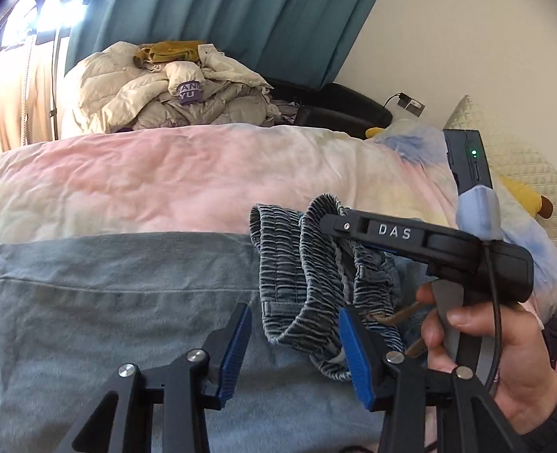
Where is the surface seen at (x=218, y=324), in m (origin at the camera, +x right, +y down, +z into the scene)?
(-0.047, 0.074, 0.173)

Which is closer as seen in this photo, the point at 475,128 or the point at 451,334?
the point at 451,334

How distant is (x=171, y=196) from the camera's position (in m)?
0.28

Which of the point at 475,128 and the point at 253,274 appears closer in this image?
the point at 253,274

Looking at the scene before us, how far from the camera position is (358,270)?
19.8 cm

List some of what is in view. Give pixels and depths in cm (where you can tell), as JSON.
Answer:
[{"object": "waistband", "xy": [305, 294], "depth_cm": 18.1}, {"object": "quilted pillow", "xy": [532, 183]}, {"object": "jeans", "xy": [94, 334], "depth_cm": 12.3}, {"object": "bed", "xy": [174, 183], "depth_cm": 29.7}]

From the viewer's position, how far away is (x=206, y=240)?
8.92 inches

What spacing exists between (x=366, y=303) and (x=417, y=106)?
4.709 feet

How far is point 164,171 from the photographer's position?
30.2cm

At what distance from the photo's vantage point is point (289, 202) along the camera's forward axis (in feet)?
1.11

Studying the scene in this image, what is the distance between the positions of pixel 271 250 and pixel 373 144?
0.68 meters

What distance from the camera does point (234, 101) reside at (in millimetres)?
868

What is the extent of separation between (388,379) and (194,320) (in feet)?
0.48

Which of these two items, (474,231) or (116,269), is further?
(116,269)

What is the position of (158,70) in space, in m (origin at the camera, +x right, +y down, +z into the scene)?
(-0.458, -0.599, 0.702)

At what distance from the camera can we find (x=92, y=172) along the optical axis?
244 mm

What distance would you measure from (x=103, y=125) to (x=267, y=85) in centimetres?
65.5

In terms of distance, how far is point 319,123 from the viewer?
0.94 metres
